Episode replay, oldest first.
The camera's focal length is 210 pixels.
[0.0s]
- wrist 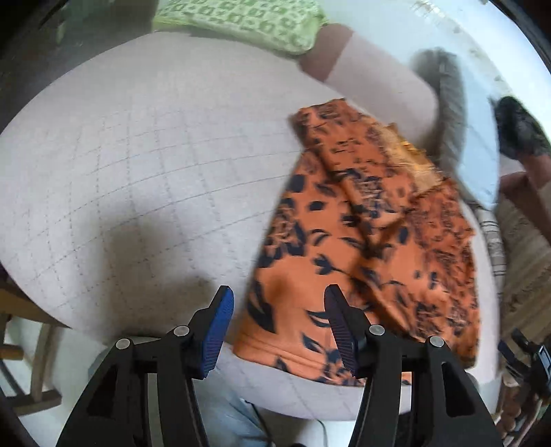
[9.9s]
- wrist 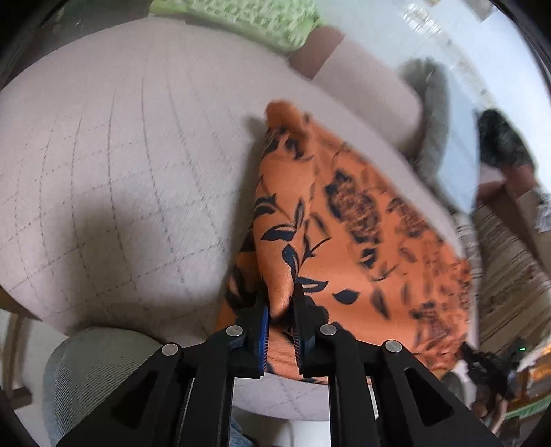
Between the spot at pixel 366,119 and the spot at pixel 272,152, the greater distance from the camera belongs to the spot at pixel 366,119.
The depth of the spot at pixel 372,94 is 537 mm.
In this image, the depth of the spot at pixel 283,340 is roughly 113 mm.
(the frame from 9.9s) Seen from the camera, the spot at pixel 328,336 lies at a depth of 72 mm.
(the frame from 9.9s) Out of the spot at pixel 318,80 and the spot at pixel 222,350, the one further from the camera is the spot at pixel 318,80.
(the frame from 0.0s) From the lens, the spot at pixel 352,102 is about 506 mm away.
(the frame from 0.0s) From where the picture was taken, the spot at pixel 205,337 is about 72 mm away.
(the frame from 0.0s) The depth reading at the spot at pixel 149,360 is 57 mm.
